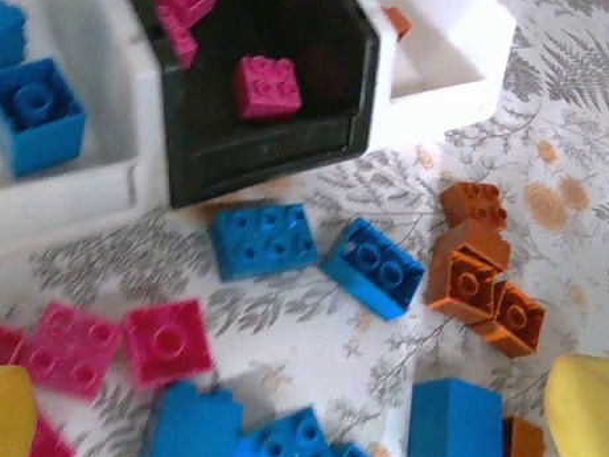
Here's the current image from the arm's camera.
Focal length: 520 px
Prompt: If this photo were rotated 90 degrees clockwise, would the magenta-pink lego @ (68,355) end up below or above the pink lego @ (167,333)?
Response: above

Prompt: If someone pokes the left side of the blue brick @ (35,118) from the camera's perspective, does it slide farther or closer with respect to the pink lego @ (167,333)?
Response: closer

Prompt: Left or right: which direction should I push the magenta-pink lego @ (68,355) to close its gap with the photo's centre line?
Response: right

